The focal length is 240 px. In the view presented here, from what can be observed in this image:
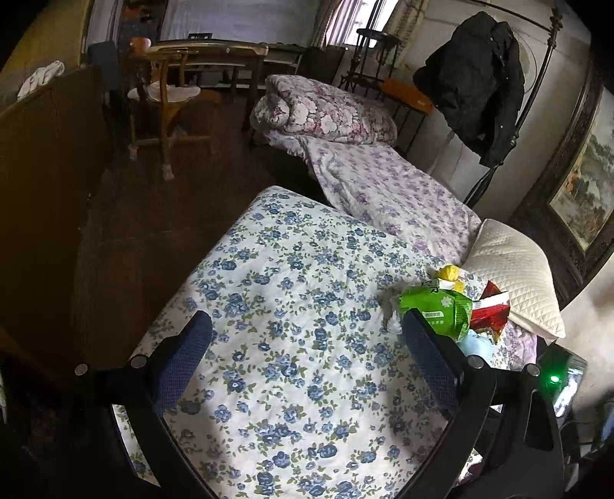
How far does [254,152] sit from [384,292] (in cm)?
151.4

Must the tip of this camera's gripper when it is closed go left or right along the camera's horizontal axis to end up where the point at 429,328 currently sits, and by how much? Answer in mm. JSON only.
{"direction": "right", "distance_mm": 54}

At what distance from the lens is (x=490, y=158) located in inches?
32.17

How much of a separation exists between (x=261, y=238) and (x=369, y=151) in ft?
3.878

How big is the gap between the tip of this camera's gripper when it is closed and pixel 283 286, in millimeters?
134

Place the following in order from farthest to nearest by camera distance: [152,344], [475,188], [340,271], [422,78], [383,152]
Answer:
[383,152]
[475,188]
[422,78]
[340,271]
[152,344]

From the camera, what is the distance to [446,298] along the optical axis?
22.1 cm

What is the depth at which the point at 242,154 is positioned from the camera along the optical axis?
1.472 metres

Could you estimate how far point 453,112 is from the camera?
73.9 centimetres

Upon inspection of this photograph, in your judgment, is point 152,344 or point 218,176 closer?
point 152,344

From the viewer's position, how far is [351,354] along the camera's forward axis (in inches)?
8.81

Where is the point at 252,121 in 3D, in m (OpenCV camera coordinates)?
(-0.339, -0.769, 1.289)

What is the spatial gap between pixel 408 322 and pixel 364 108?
1.436 metres

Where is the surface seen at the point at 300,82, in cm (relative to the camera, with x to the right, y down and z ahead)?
(-3.9, -92.4, 110.3)

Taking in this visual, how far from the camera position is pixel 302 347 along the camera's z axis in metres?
0.217

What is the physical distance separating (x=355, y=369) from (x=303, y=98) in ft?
3.775

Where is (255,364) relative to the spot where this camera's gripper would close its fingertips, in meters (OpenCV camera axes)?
(-0.048, 0.074, 0.063)

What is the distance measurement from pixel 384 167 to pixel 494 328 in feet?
3.614

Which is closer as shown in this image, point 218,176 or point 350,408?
point 350,408

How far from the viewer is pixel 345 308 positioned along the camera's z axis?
0.261 m

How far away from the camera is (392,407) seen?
0.188m

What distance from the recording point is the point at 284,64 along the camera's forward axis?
2597 millimetres

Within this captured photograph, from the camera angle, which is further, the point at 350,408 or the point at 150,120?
the point at 150,120

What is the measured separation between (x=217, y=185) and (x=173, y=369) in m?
1.255

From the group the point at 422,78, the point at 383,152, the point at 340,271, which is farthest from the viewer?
the point at 383,152

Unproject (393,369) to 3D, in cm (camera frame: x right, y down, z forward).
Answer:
(9.4, 13.4, 22.0)

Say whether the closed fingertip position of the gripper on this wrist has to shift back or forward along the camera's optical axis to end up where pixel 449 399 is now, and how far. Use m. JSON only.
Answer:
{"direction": "back", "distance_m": 0.073}
